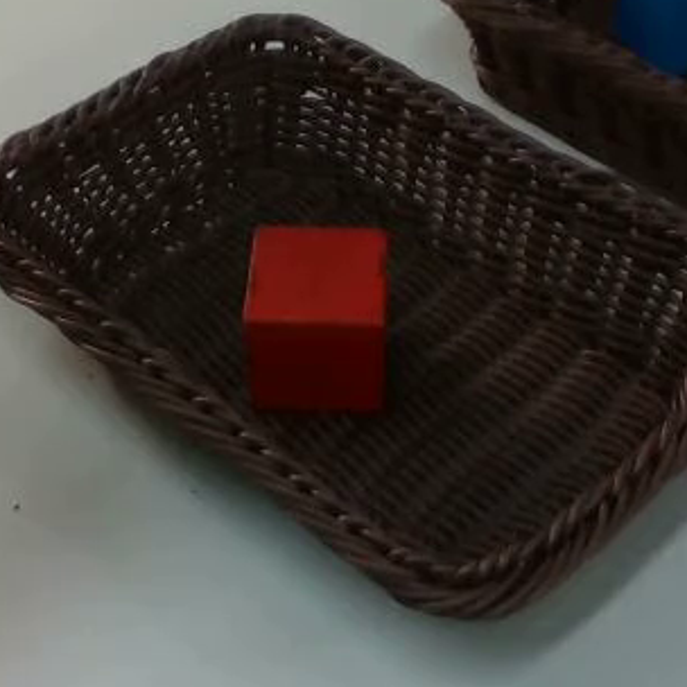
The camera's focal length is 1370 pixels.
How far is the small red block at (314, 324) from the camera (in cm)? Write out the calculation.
Physical size ≈ 6.6 cm
Endpoints: (313, 410), (317, 229)
Size in the image = √((317 − 313)² + (410 − 229)²) = 181 px
Depth = focal length × physical size / size in the image = 1370 × 6.6 / 181 = 50.0 cm
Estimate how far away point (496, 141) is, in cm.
54.3
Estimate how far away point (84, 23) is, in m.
0.718
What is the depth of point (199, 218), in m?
0.593
